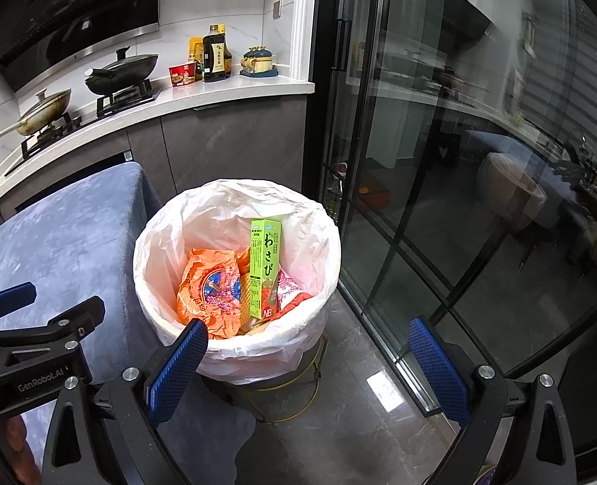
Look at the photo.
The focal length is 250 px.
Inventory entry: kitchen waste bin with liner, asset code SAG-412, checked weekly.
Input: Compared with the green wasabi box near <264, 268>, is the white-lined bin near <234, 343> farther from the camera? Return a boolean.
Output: false
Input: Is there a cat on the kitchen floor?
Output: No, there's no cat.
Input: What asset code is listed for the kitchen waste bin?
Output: SAG-412
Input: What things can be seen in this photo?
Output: Bin, packets, box, pans, stove, bottles, fabric, glass doors, gripper
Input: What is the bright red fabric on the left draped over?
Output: The fabric on the left is blue, not red, and what is under it is hidden.
